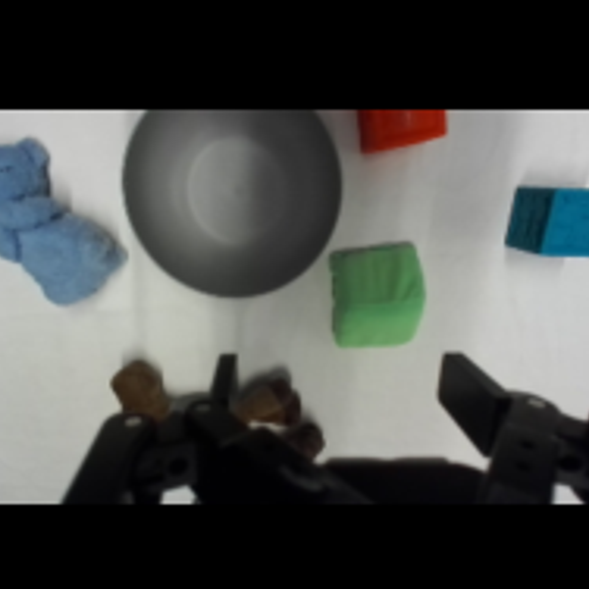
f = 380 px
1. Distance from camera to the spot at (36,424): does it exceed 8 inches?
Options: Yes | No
Yes
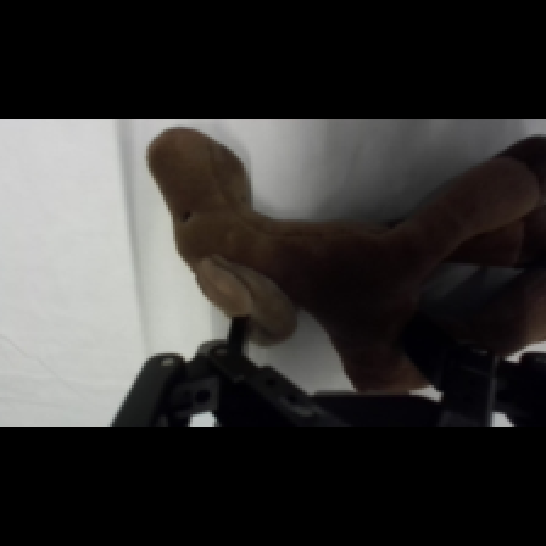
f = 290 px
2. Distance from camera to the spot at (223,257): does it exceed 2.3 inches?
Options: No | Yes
Yes
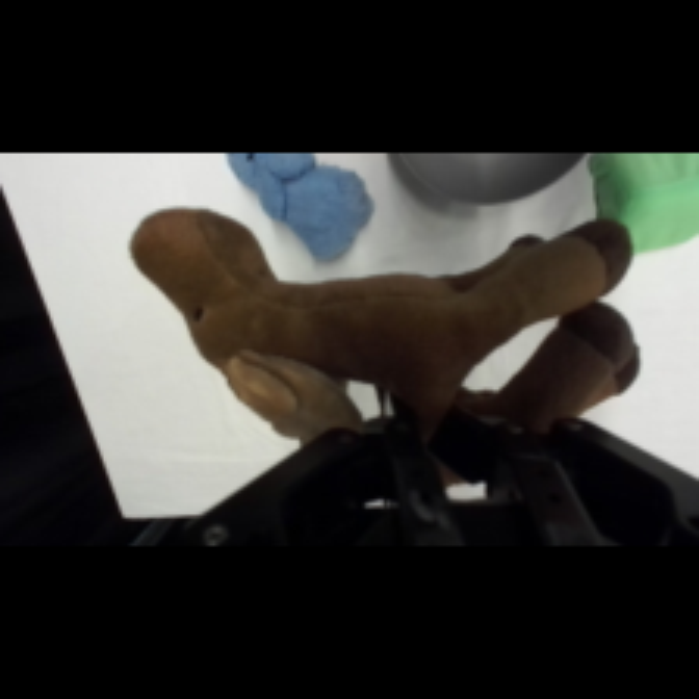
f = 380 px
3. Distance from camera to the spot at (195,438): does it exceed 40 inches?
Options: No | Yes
No
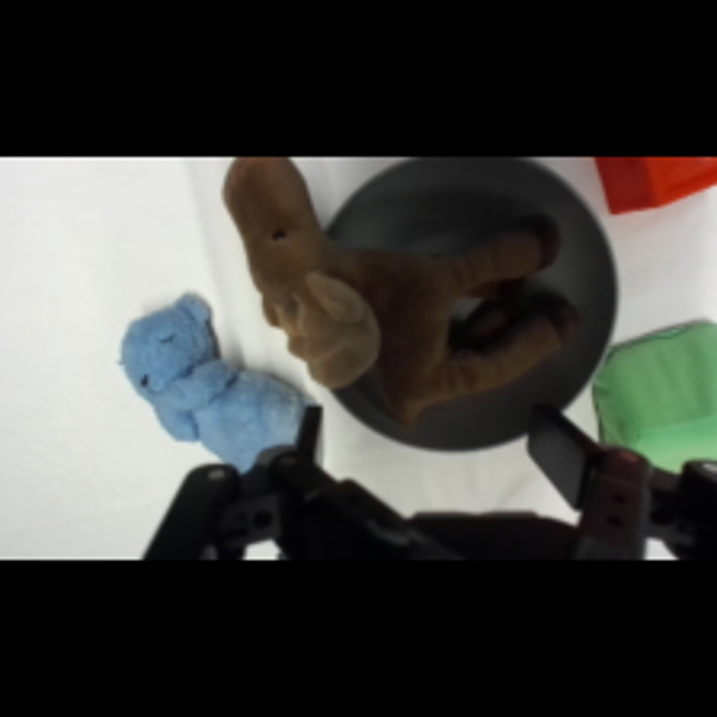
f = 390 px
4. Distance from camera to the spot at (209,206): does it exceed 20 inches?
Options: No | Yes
No
